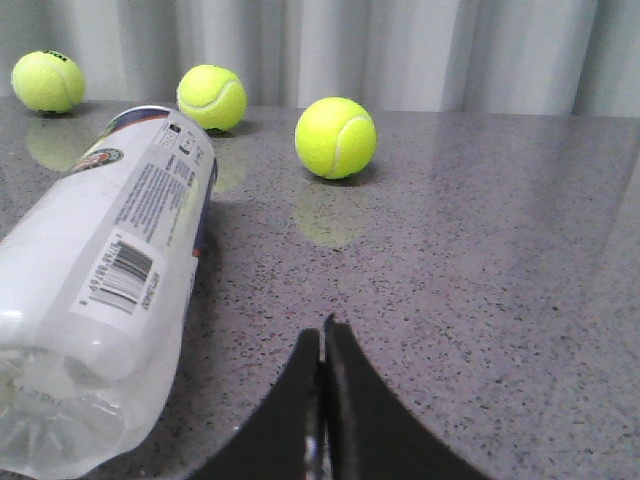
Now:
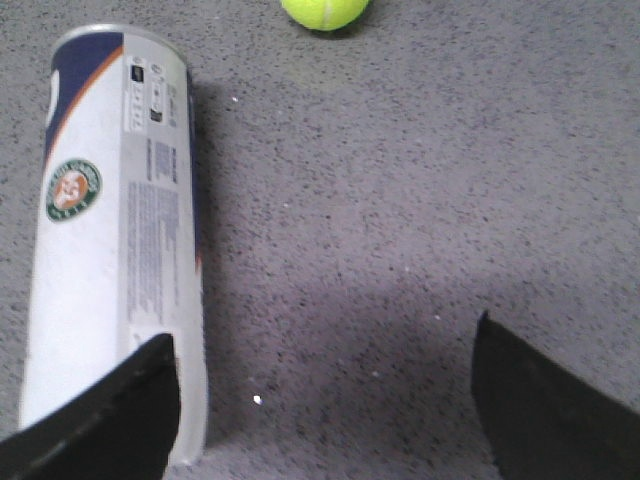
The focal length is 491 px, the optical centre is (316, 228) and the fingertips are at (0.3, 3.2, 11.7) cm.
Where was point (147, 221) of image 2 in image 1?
[156, 186]
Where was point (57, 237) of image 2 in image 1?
[64, 180]
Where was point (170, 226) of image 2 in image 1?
[177, 201]
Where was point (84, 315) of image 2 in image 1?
[69, 211]
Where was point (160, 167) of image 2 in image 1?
[179, 171]
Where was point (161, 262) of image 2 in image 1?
[161, 211]
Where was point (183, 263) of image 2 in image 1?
[183, 229]
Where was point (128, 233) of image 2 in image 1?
[136, 183]
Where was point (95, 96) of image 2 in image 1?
[136, 127]
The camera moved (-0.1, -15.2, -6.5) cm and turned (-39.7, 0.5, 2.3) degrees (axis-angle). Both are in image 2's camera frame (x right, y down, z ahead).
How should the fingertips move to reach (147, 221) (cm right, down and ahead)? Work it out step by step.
Same point in image 1: (156, 186)
Lens distortion: small
Corrected for the turn = (156, 186) rotated by (39.7, -0.5, -2.3) degrees = (76, -246)
Shift in y = -246 - 221 = -467 px
Pixels from centre = -246 - 228 = -474 px
Depth = (focal length × move down - pixels from centre × move ahead) / shift = (491 × (-15.2) - (-474) × (-6.5)) / (-467) = (-7463.2 - 3081) / (-467) = -10544.2 / (-467) = 22.6 cm
Right of the camera = (x - centre x) × depth / focal length = (147 - 316) × 22.6 / 491 = -7.8 cm
Down from the camera = (y - centre y) × depth / focal length = (221 - 228) × 22.6 / 491 = -0.3 cm
Offset = (right, down, depth) - fingertips = (-7.8, -0.3, 22.6) - (0.3, 3.2, 11.7) = (-8.1, -3.5, 10.9) cm
If I closed now, would that point be between the fingertips? no
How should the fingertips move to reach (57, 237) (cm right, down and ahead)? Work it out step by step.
Same point in image 1: (64, 180)
Lens distortion: small
Corrected for the turn = (64, 180) rotated by (39.7, -0.5, -2.3) degrees = (-56, -252)
Shift in y = -252 - 237 = -489 px
Pixels from centre = -252 - 228 = -480 px
Depth = (focal length × move down - pixels from centre × move ahead) / shift = (491 × (-15.2) - (-480) × (-6.5)) / (-489) = (-7463.2 - 3120) / (-489) = -10583.2 / (-489) = 21.6 cm
Right of the camera = (x - centre x) × depth / focal length = (57 - 316) × 21.6 / 491 = -11.4 cm
Down from the camera = (y - centre y) × depth / focal length = (237 - 228) × 21.6 / 491 = 0.4 cm
Offset = (right, down, depth) - fingertips = (-11.4, 0.4, 21.6) - (0.3, 3.2, 11.7) = (-11.7, -2.8, 9.9) cm
If I closed now, would that point be between the fingertips? no
